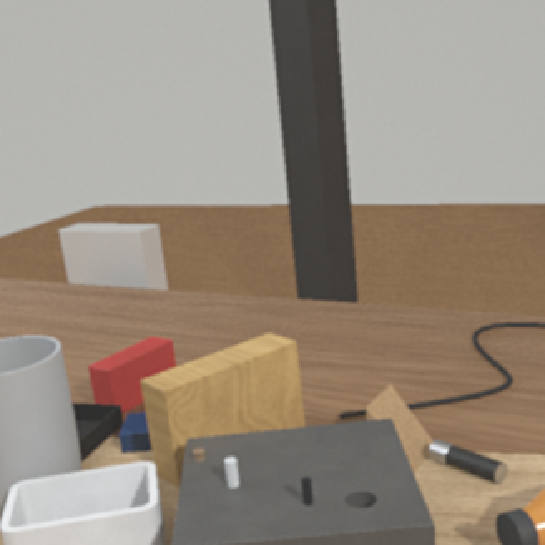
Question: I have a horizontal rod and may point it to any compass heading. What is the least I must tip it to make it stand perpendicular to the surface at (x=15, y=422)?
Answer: 1°

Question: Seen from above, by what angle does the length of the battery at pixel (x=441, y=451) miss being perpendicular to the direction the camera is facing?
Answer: 49°

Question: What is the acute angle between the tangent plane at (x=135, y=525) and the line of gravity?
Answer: 0°

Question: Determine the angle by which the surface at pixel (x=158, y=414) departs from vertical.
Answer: 0°

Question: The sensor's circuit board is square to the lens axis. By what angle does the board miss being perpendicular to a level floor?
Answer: 15°

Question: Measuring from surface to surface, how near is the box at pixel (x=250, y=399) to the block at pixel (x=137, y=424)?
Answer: 41 millimeters

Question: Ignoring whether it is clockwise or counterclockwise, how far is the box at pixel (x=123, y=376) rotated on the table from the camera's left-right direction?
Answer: 53°

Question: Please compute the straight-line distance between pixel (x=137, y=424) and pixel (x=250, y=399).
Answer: 129 millimeters

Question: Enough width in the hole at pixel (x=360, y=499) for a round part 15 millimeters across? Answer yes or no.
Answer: Yes

